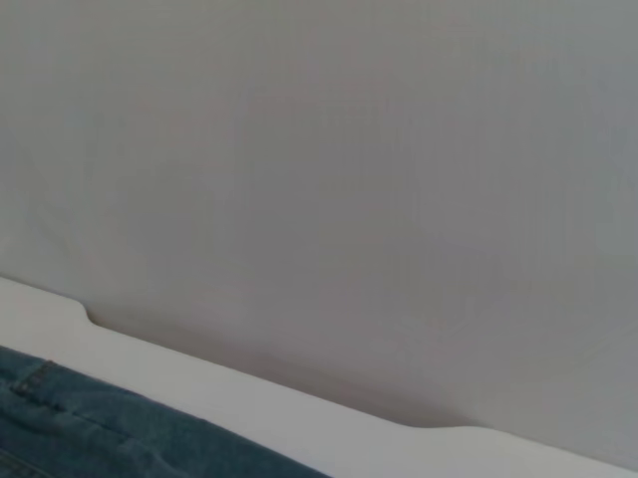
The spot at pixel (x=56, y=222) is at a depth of 0.559m.
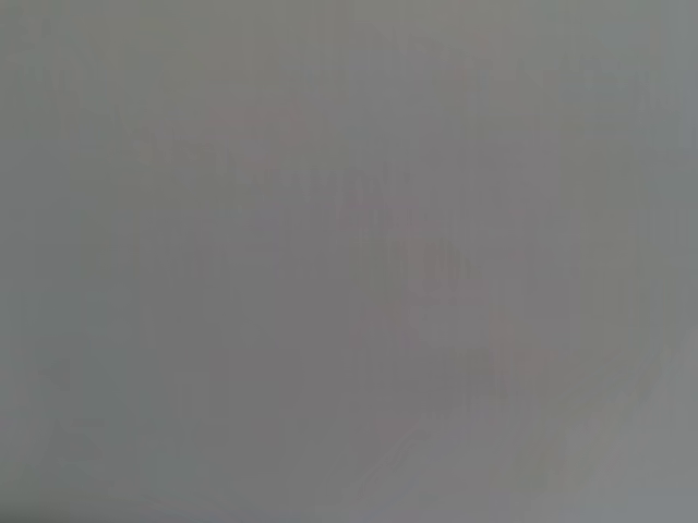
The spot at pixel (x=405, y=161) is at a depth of 0.292m.
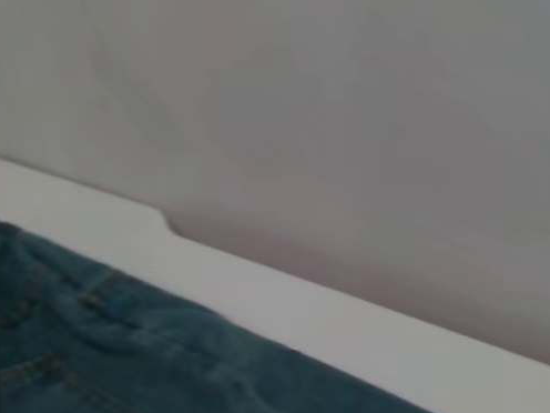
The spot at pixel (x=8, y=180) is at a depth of 0.666m.
